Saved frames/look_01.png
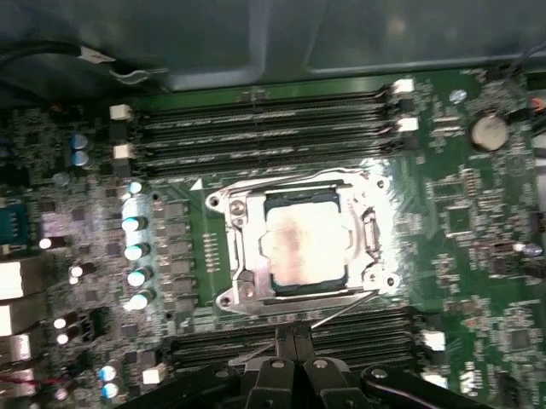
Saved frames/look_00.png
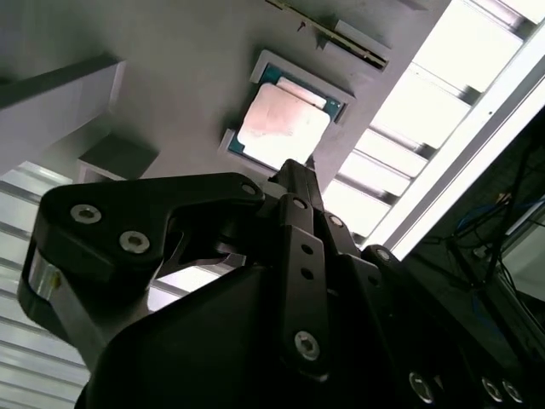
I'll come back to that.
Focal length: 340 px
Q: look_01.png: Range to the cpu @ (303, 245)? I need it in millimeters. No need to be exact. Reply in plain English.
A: The camera is separated from the cpu @ (303, 245) by 186 mm.
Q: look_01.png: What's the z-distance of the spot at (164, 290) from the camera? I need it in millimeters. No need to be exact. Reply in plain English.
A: The camera's distance to the spot at (164, 290) comes out to 189 mm.
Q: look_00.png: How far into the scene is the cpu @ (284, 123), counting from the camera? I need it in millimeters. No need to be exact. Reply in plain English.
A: The picture puts the cpu @ (284, 123) at a depth of 188 mm.
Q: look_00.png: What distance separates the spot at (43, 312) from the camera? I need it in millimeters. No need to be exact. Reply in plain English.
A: Relative to the camera, the spot at (43, 312) sits at a depth of 82 mm.
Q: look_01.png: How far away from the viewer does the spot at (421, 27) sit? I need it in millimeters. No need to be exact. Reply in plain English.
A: The z-distance from the camera to the spot at (421, 27) is 151 mm.
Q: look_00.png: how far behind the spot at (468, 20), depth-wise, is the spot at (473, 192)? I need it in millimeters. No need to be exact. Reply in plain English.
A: Relative to the spot at (468, 20), the spot at (473, 192) is further back by 985 mm.
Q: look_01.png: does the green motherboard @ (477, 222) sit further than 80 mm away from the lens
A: Yes.
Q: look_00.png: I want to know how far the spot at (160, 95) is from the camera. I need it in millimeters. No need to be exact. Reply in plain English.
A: The distance between the lens and the spot at (160, 95) is 198 mm.
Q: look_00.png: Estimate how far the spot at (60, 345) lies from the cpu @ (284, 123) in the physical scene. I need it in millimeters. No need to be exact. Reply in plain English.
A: Straight-line distance, the cpu @ (284, 123) to the spot at (60, 345): 328 mm.
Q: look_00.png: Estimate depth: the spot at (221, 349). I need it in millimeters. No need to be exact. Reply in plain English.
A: The spot at (221, 349) appears at a camera distance of 64 mm.
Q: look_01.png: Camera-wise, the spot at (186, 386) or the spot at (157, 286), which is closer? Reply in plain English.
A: Comparing the spot at (186, 386) and the spot at (157, 286), the smaller distance from the camera belongs to the spot at (186, 386).
